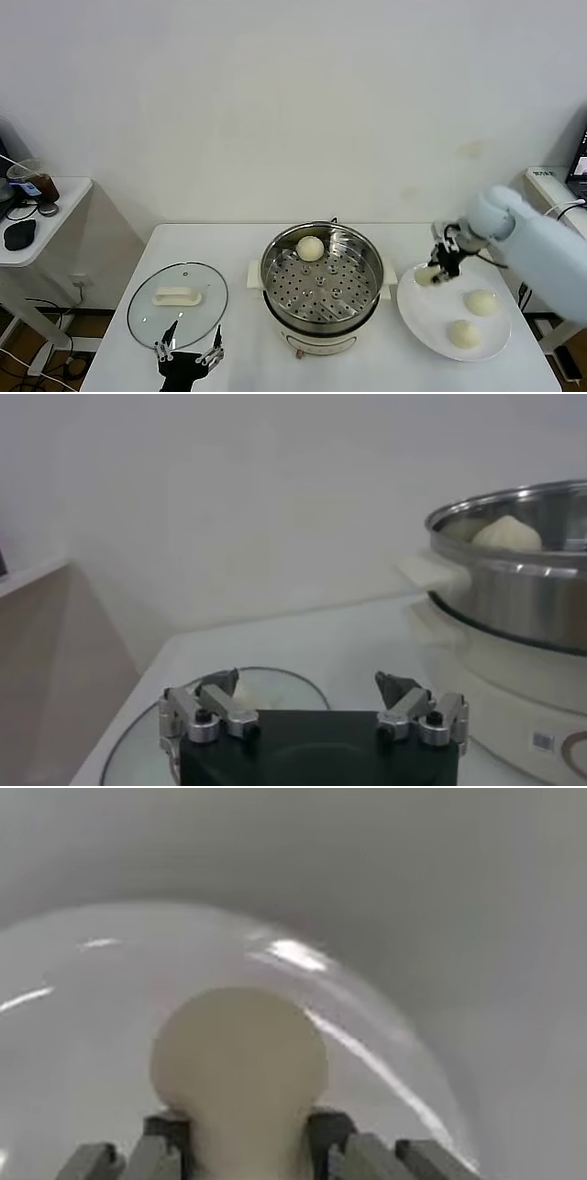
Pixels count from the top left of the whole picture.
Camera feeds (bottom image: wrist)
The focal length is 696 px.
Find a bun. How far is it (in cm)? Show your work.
Pixel: (236, 1066)
Edges: (154, 1088), (324, 1088)
Apparent size = 324 - 154 = 170 px
Physical size: about 5.5 cm
Depth = focal length * physical size / apparent size = 696 * 5.5 / 170 = 22.5 cm
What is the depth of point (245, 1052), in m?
0.23
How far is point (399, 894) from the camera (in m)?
0.34
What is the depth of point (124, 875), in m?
0.32
